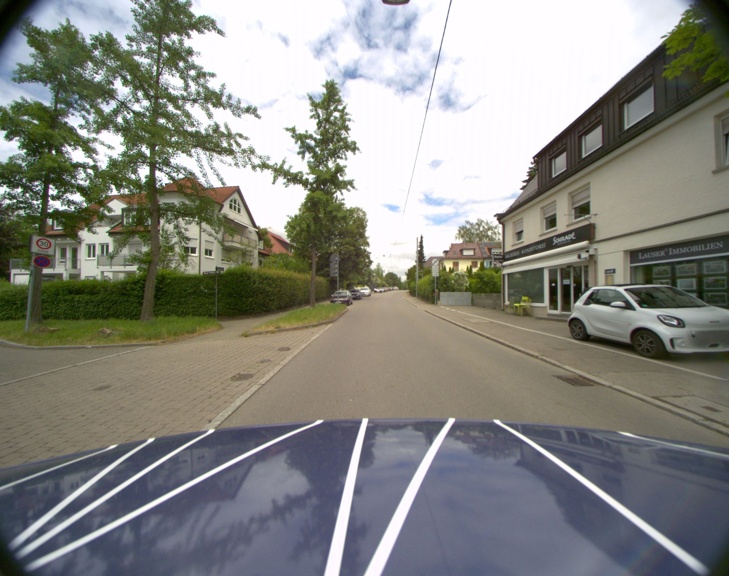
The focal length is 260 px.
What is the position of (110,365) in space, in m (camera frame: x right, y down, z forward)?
(-5.83, 1.70, 5.85)

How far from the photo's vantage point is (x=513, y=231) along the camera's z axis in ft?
52.6

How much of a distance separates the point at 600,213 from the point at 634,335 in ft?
21.5

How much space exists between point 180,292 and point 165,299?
2.57 feet

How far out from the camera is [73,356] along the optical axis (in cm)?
679

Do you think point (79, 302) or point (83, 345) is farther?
point (79, 302)

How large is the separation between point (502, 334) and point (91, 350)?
508 inches

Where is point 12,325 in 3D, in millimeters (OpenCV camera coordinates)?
(-15652, 1520, 11334)

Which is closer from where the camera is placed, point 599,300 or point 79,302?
point 599,300

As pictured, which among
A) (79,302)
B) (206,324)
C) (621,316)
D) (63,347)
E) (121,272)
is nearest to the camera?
(621,316)

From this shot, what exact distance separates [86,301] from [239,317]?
24.4ft

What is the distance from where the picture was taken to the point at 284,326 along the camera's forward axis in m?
9.89

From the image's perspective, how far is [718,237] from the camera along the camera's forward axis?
6439 millimetres

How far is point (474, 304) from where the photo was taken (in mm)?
22344

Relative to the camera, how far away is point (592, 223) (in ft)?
33.3

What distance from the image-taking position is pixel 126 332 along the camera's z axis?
7.58 metres

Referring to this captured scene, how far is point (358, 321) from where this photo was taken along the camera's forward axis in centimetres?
1349

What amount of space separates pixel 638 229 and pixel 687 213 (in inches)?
51.2

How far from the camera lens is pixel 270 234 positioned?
4611 cm

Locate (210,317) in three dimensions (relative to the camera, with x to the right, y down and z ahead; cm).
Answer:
(-807, 139, 1332)

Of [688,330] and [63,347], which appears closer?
[688,330]

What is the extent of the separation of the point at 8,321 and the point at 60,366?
14.4 metres

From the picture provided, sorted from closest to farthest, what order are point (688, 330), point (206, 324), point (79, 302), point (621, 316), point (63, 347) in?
point (688, 330) → point (621, 316) → point (63, 347) → point (206, 324) → point (79, 302)
